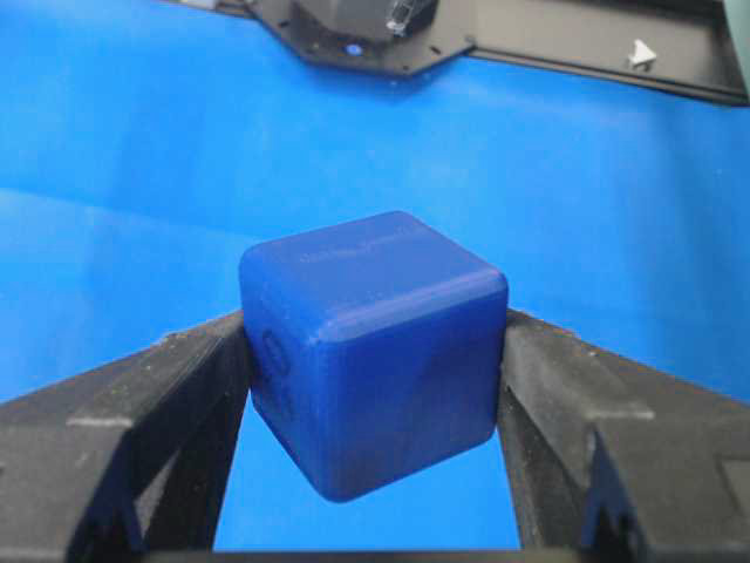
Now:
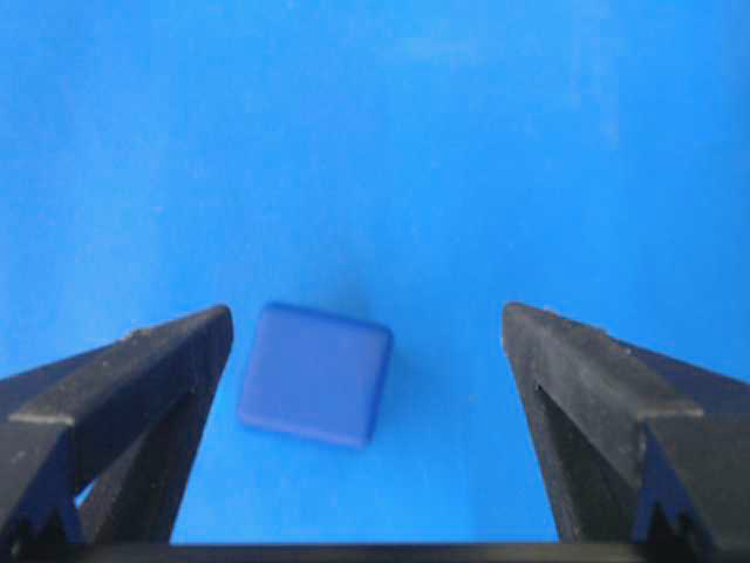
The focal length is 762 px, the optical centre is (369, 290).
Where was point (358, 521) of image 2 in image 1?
out of view
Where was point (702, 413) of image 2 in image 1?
on the gripper
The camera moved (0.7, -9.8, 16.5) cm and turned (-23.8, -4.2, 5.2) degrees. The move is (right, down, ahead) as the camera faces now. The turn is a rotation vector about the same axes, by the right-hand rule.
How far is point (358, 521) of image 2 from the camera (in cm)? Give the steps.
Same point in image 1: out of view, so can't triangulate
Depth by eye ≈ 25.2 cm
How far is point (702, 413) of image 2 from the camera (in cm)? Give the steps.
Same point in image 1: it moves with the camera, so can't triangulate
Depth by eye ≈ 8.8 cm
